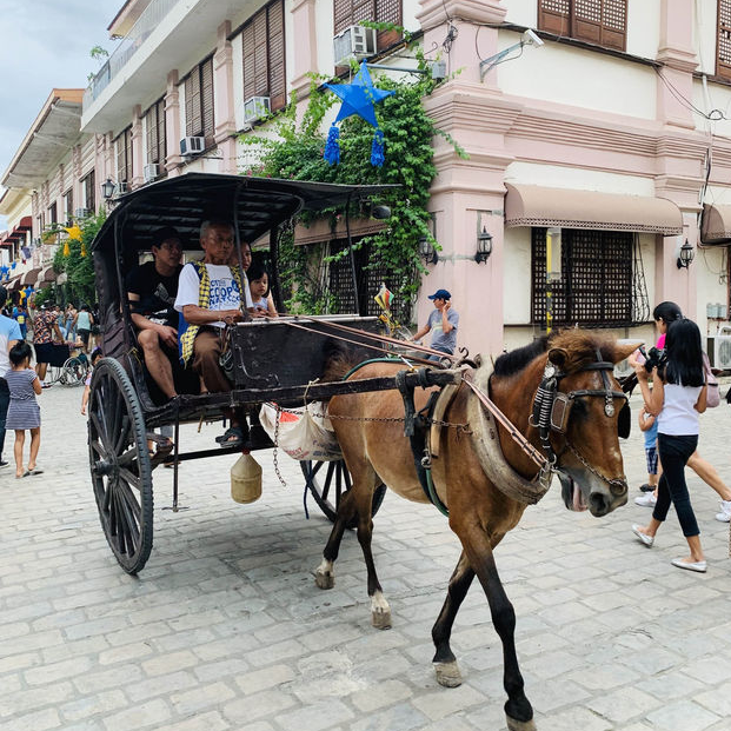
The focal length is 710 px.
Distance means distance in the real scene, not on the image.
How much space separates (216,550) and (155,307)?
192 cm

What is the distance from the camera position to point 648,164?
505 inches

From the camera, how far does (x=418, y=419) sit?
3511mm

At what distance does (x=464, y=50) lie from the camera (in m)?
10.5

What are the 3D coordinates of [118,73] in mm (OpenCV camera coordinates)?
(-7832, -9250, 22436)

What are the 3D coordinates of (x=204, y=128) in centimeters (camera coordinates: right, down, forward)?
(-432, -633, 1896)

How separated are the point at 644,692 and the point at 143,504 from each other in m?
2.92

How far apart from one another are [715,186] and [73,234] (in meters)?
18.9

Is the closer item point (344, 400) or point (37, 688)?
point (37, 688)

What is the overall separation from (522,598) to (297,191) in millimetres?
3210

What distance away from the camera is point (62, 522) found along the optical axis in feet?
20.2

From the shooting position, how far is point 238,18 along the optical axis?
17.0 m

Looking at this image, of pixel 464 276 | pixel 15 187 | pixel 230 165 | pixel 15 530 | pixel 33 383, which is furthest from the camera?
pixel 15 187

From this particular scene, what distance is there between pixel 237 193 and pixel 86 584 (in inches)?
108

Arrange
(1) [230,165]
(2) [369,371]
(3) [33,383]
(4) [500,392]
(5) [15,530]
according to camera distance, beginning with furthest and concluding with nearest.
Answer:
(1) [230,165], (3) [33,383], (5) [15,530], (2) [369,371], (4) [500,392]

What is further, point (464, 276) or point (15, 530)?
point (464, 276)

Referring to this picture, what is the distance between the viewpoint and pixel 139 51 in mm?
20402

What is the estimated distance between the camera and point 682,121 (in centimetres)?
1294

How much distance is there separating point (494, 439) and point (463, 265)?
25.7 ft

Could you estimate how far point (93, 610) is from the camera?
429 cm

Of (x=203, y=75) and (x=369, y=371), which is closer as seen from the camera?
(x=369, y=371)

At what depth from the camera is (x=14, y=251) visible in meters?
52.7

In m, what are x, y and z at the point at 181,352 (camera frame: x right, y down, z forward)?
(-1.32, -0.09, 5.10)
